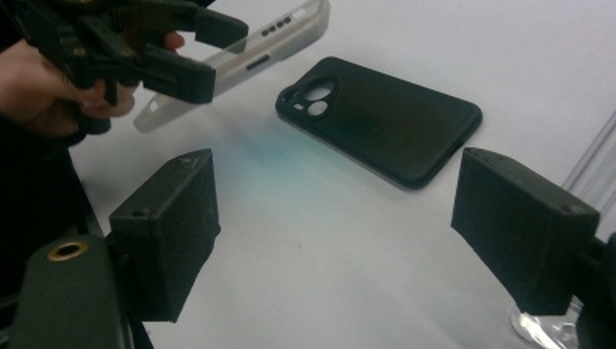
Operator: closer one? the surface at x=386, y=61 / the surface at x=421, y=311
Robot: the surface at x=421, y=311
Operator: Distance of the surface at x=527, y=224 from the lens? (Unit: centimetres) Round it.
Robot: approx. 8cm
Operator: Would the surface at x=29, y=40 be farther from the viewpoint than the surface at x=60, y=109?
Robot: no
